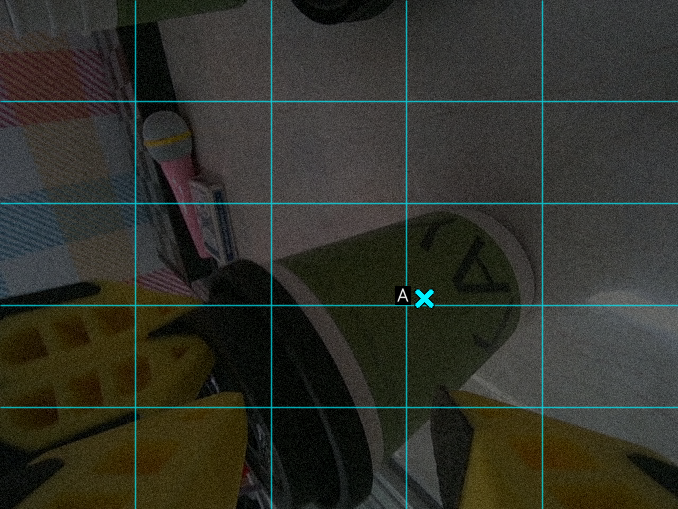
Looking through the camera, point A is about 133 mm away.
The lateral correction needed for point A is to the right.
